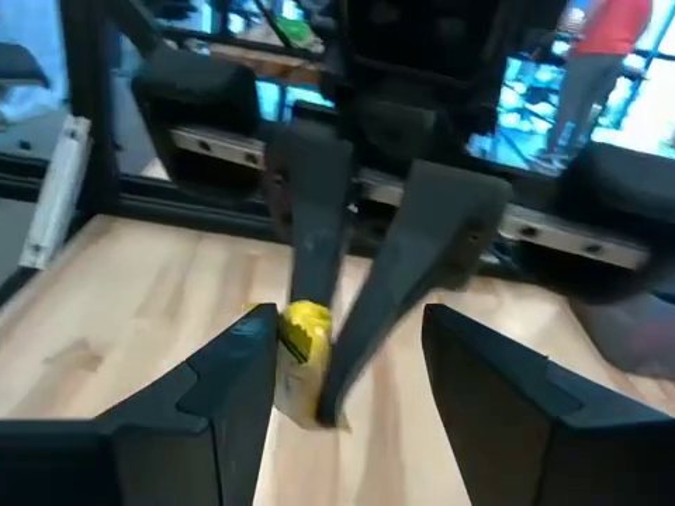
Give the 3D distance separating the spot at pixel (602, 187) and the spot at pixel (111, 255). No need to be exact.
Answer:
17 inches
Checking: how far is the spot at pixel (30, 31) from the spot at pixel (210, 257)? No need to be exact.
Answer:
100 inches
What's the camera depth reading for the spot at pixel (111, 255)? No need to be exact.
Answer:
18 inches
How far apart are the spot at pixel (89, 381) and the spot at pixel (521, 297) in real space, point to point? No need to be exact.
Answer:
17 inches
